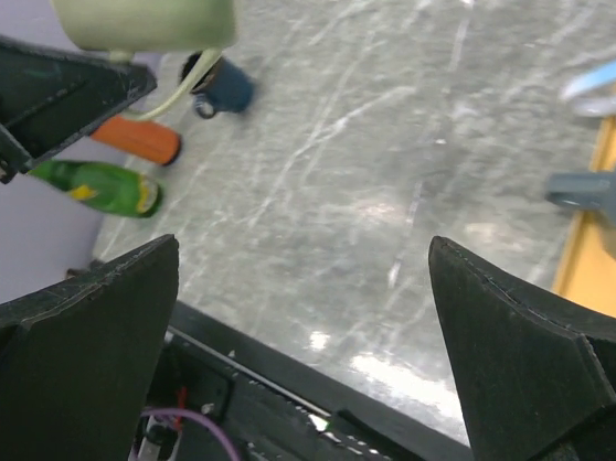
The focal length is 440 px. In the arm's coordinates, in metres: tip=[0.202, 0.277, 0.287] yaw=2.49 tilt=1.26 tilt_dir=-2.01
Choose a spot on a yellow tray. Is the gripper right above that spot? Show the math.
Yellow tray: pixel (591, 278)
Spot straight below the gripper: (490, 302)
Error right in the picture ~ 0.077 m
Error up in the picture ~ 0.015 m
Picture right, in the arm's axes = (cos(yaw), sin(yaw)) = (cos(2.49), sin(2.49)) = (-0.795, 0.606)
Picture up, in the arm's axes = (-sin(yaw), cos(yaw)) = (-0.606, -0.795)
Move = error right * picture right + error up * picture up = 0.077 * (-0.795, 0.606) + 0.015 * (-0.606, -0.795) = (-0.070, 0.035) m
Target = tip + move = (0.202, 0.277) + (-0.070, 0.035) = (0.132, 0.312) m
Distance to move = sqrt((-0.070)**2 + 0.035**2) = 0.078 m
Lined up (within 0.02 m)? 0.078 >= 0.02, so no
